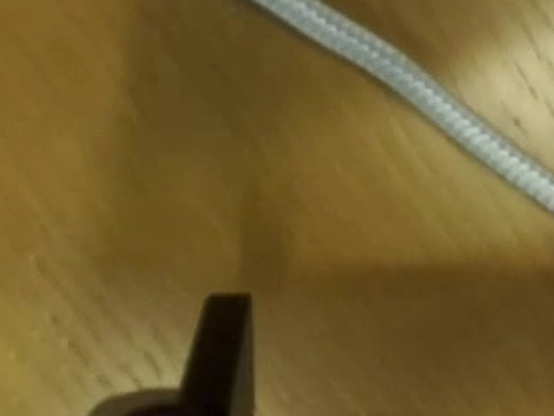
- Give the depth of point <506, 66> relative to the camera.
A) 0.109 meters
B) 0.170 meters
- B) 0.170 meters
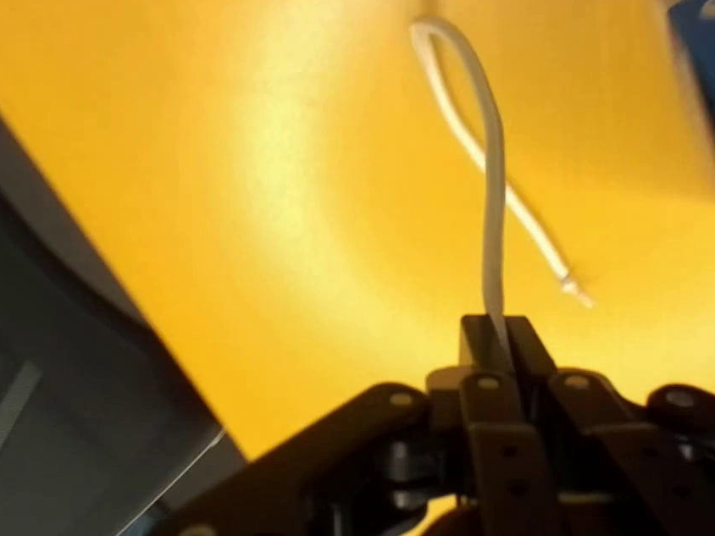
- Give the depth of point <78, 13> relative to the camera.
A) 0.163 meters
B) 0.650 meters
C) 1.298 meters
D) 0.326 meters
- D) 0.326 meters
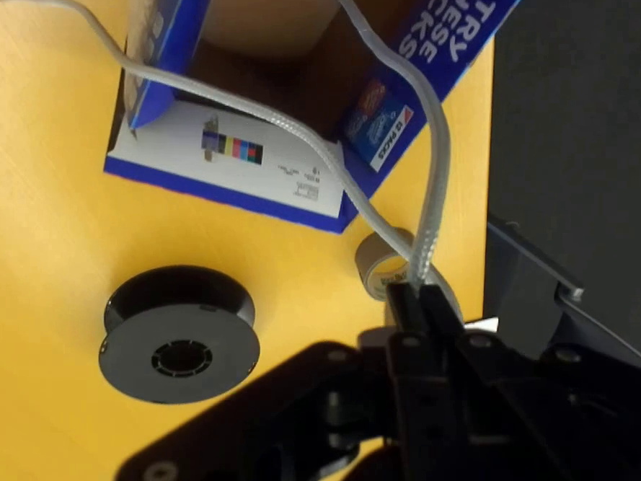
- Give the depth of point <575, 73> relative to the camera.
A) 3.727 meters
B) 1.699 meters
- B) 1.699 meters
